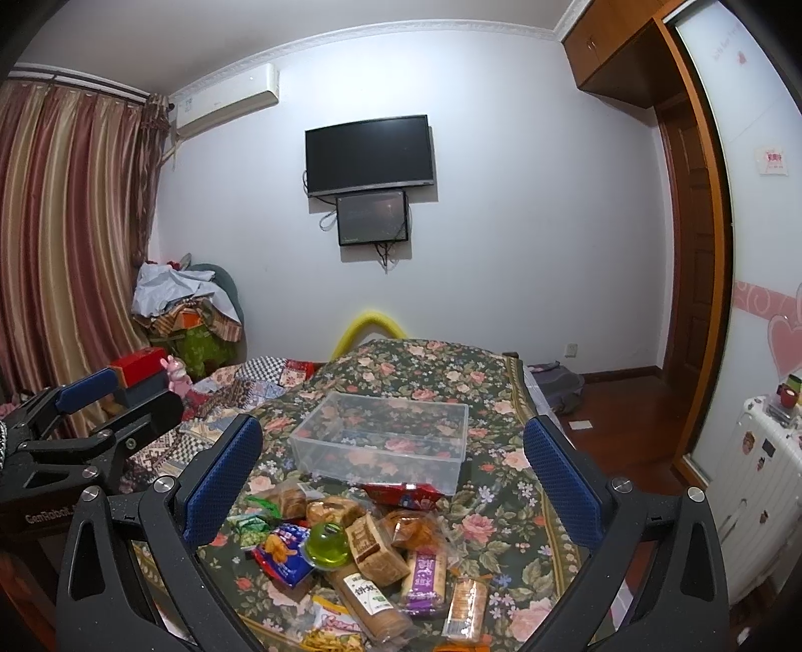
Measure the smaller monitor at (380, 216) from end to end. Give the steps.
Physical size ≈ 38.5 cm
Edges: (337, 220), (407, 215)
Size in pixels = √((407 - 337)² + (220 - 215)²) = 70 px
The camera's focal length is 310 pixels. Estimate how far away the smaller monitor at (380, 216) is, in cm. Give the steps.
Distance from the camera = focal length × physical size / size in pixels = 310 × 38.5 / 70 = 170.5 cm
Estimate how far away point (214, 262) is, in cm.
184.0
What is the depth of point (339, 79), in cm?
144.2
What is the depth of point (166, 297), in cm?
147.9
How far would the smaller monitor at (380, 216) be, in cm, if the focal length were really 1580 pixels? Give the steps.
Distance from the camera = focal length × physical size / size in pixels = 1580 × 38.5 / 70 = 869.0 cm
